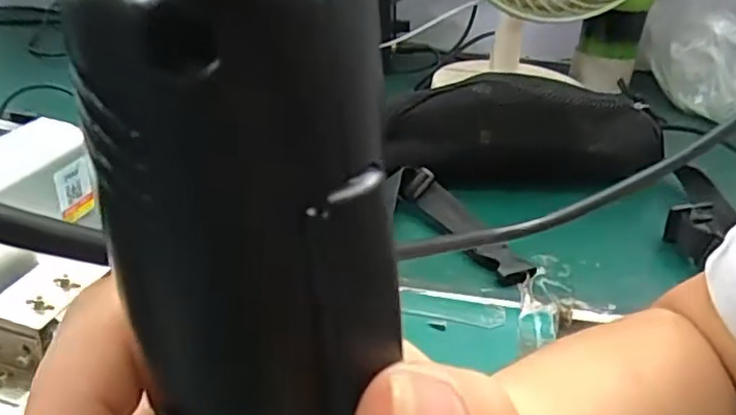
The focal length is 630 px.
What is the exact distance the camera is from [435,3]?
3.195 ft

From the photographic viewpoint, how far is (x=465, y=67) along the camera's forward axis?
817 millimetres

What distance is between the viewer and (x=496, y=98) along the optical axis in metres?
0.559

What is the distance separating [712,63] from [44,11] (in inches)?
38.57

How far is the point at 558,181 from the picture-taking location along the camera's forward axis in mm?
590

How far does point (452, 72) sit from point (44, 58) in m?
0.548

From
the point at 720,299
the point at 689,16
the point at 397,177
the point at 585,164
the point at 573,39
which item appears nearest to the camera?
the point at 720,299

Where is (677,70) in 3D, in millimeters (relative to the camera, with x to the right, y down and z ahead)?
(392, -174, 793)

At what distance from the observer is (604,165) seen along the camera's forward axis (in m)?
0.594

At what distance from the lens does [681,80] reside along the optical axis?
787 mm

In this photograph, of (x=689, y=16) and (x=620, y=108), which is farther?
(x=689, y=16)

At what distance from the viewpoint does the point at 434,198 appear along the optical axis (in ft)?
1.730

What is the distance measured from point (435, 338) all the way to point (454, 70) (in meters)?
0.487

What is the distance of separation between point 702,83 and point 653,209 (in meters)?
0.267

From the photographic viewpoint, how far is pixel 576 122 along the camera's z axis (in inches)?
22.75

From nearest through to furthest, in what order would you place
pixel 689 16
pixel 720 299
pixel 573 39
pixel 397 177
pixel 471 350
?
pixel 720 299
pixel 471 350
pixel 397 177
pixel 689 16
pixel 573 39

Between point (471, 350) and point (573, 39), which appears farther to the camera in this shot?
point (573, 39)

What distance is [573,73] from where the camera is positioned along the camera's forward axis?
33.30 inches

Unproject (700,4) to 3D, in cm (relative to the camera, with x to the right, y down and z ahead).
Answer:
(43.7, -26.7, 82.2)

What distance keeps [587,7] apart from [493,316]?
0.393 m

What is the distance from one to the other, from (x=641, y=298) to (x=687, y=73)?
1.553 ft

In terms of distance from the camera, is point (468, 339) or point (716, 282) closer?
point (716, 282)

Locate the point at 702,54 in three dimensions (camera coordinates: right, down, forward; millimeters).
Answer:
(426, -195, 796)
